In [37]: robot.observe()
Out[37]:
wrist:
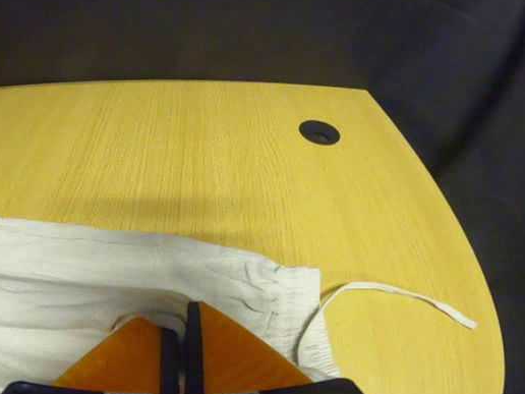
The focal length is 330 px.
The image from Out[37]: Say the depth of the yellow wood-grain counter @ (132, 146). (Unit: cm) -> Looks like 34.1 cm.
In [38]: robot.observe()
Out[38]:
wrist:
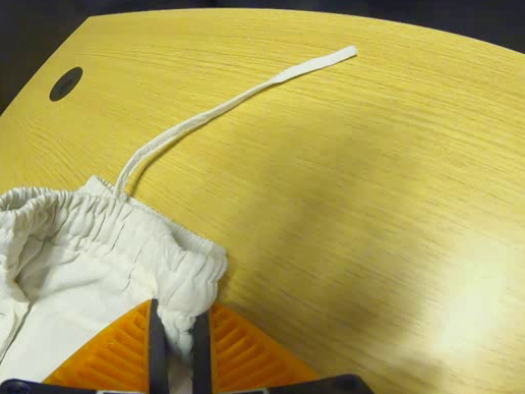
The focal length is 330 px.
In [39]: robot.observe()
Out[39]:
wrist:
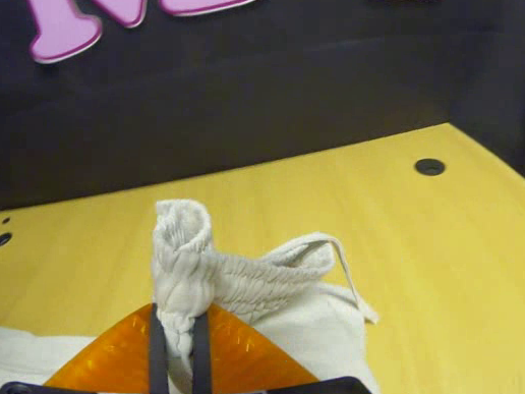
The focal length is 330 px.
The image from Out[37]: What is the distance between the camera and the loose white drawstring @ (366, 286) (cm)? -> It's about 25.7 cm away.
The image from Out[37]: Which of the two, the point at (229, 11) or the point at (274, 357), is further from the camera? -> I'd go with the point at (229, 11).
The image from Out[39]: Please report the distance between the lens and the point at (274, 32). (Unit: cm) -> Depth: 42.4 cm.
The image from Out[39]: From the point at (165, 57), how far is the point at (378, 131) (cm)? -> Somewhere around 42.4 cm.
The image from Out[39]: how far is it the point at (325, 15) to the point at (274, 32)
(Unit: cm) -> Straight line: 8.8 cm.
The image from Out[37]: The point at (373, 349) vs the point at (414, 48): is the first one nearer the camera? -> Yep.
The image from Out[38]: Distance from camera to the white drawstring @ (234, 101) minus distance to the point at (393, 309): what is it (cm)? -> It's 7.2 cm deeper.
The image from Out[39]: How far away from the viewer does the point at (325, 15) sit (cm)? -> I'd say 41.8 cm.
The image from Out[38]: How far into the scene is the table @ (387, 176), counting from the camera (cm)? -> Around 15.2 cm.
